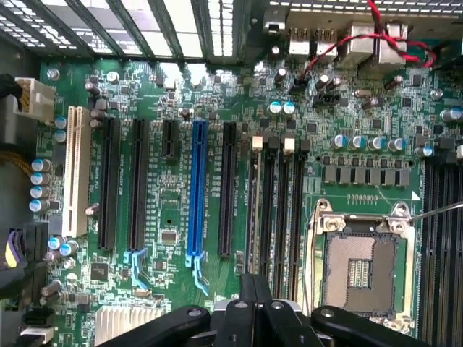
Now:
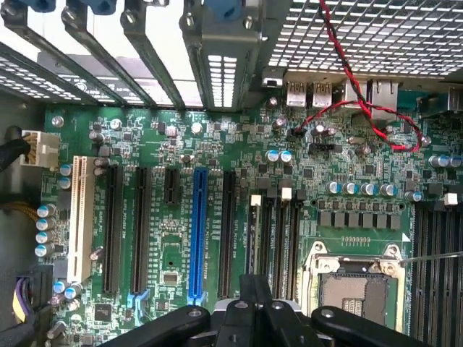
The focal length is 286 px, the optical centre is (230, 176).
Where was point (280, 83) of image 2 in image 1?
[282, 27]
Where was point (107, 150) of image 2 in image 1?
[104, 104]
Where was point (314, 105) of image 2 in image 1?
[318, 53]
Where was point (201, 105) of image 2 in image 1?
[201, 56]
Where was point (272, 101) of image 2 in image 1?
[274, 51]
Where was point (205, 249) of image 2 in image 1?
[205, 207]
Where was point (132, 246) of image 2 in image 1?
[128, 202]
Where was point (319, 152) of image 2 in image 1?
[323, 105]
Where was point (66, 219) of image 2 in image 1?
[62, 175]
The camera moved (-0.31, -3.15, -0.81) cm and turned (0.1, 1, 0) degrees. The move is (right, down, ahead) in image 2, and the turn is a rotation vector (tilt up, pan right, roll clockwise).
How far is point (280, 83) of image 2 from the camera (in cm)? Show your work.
Same point in image 1: (282, 27)
Lens distortion: small
Corrected for the turn = (282, 27) rotated by (-0.1, -1, 0) degrees = (277, 28)
Parallax in y = 28 − 83 = -55 px
Pixels from centre = 28 − 176 = -148 px
Depth = (focal length × move down − pixels from centre × move ahead) ÷ parallax = (286 × (-3.15) − (-148) × (-0.81)) ÷ (-55) = (-900.9 − 119.88) ÷ (-55) = -1020.78 ÷ (-55) = 18.6 cm
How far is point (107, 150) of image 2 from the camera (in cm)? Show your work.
Same point in image 1: (104, 104)
Lens distortion: small
Corrected for the turn = (104, 104) rotated by (-0.1, -1, 0) degrees = (98, 104)
Parallax in y = 104 − 150 = -46 px
Pixels from centre = 104 − 176 = -72 px
Depth = (focal length × move down − pixels from centre × move ahead) ÷ parallax = (286 × (-3.15) − (-72) × (-0.81)) ÷ (-46) = (-900.9 − 58.32) ÷ (-46) = -959.22 ÷ (-46) = 20.9 cm
